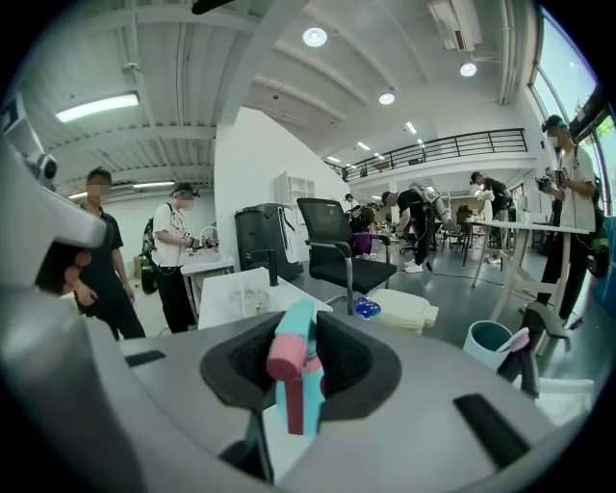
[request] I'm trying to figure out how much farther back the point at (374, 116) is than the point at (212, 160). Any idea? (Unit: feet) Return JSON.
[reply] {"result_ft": 5.6}
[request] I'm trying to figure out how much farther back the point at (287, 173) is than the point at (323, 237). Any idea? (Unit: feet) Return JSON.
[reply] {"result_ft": 5.4}
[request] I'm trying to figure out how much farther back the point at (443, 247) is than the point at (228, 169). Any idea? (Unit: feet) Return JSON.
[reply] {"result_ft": 3.1}
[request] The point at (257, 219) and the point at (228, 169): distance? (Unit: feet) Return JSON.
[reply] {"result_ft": 3.1}
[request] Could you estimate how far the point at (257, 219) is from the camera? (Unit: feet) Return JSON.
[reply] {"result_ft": 5.3}
